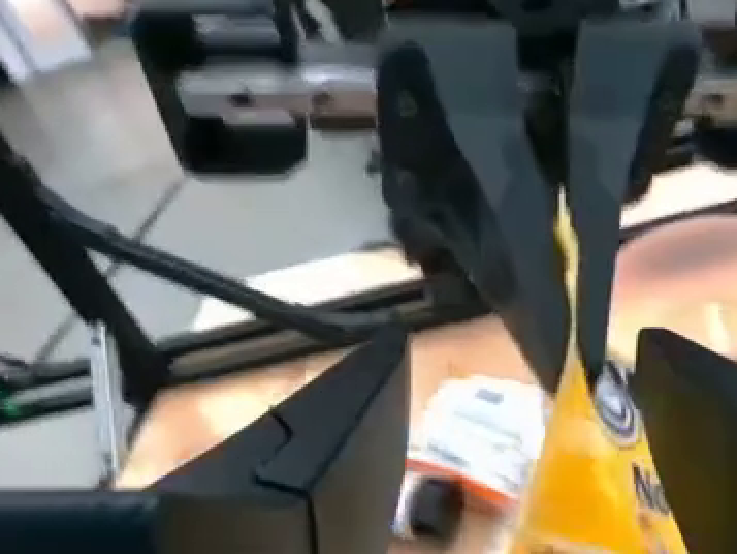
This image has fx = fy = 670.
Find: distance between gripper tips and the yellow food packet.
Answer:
Estimated at 1.3 inches.
